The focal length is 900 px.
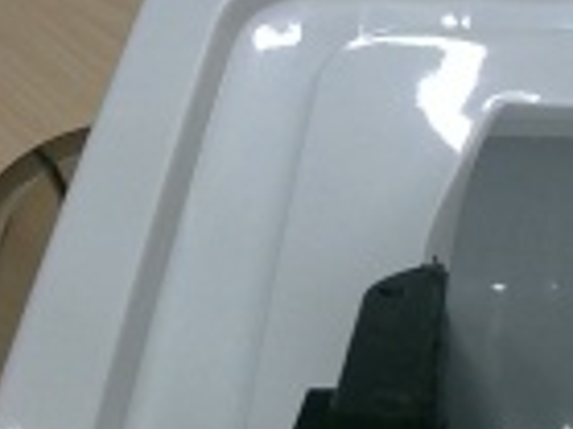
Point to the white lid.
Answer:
(566, 96)

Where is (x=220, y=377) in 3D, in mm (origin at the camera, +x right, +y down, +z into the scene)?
(-8, 20, 113)

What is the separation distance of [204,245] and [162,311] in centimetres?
1.3

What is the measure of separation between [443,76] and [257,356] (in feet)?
0.215

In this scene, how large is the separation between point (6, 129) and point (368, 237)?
1.175 ft

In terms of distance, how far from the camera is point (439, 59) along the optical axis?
15.9 cm

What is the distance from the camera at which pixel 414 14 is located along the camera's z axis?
0.167 m

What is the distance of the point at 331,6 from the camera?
0.171m

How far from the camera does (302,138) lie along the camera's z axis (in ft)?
0.485

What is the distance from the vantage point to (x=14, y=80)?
1.571ft

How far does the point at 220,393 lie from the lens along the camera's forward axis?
0.366 feet

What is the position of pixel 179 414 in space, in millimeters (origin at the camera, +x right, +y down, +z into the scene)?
(-12, 24, 109)

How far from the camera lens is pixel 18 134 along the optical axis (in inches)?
17.93

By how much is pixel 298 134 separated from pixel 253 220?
0.069ft

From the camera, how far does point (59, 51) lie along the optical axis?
491 millimetres
